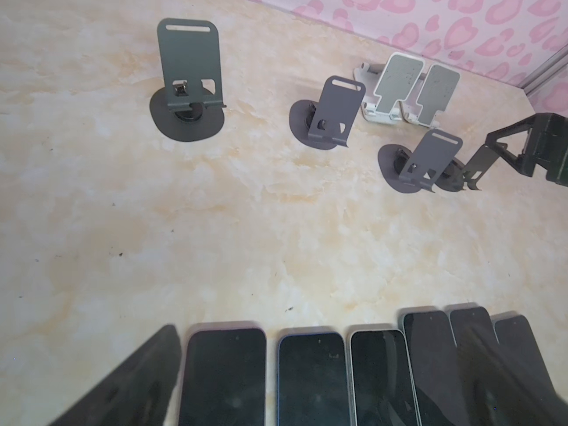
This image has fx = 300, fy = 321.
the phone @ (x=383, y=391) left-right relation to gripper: Right
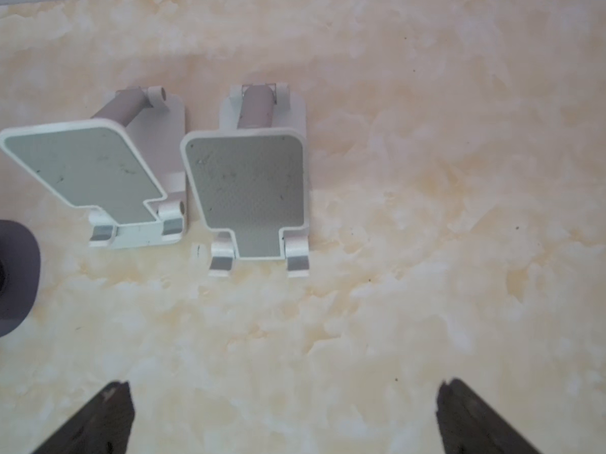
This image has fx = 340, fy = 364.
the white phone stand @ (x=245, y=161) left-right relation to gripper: Left
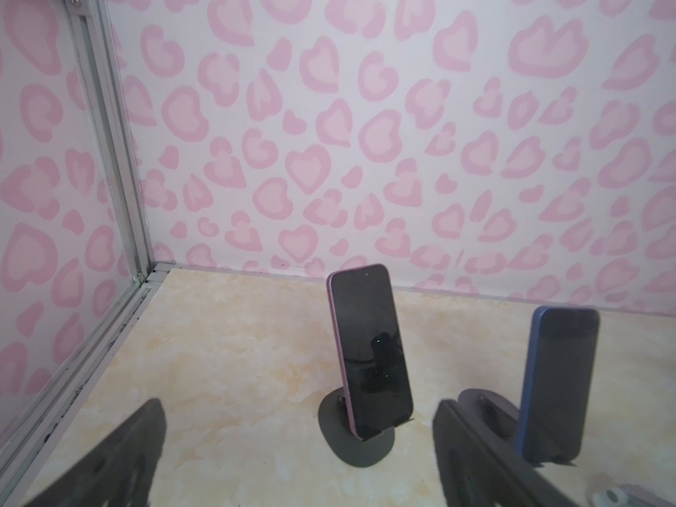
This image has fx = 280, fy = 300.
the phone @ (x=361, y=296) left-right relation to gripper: Right
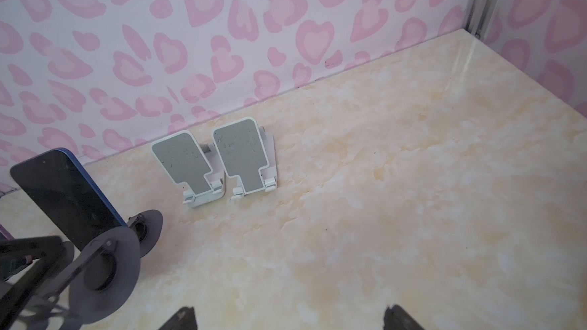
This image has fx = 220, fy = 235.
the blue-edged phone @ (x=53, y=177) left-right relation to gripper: Left
